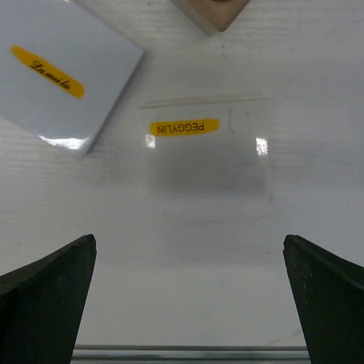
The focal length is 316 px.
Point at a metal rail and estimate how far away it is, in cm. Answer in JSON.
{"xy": [188, 349], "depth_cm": 27.9}
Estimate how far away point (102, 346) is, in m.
0.28
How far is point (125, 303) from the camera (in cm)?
25.4
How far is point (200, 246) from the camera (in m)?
0.23
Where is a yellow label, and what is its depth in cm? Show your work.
Position in the image: (52, 76)
Edge pixels: (10, 47), (83, 93)
Span in the image = √((83 − 10)² + (93 − 47)²) = 86 px
Real span ≈ 4.5 cm
Depth = focal length × real span ÷ span in the image = 316 × 4.5 ÷ 86 = 16.5 cm
